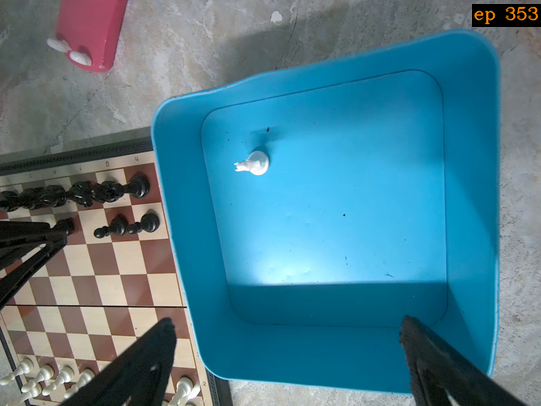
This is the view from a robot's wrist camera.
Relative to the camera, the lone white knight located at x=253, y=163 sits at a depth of 163 mm.
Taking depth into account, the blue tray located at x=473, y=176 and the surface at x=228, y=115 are 170 mm apart.
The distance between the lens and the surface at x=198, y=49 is 188 mm.
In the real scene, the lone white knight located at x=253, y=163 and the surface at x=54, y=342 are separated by 313 mm, point to point.
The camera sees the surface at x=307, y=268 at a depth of 195 mm.
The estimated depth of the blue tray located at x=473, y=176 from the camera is 118 mm.
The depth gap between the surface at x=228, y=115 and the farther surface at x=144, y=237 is 30 mm.
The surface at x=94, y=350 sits 265 mm from the camera.
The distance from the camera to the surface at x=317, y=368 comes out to 160 mm.
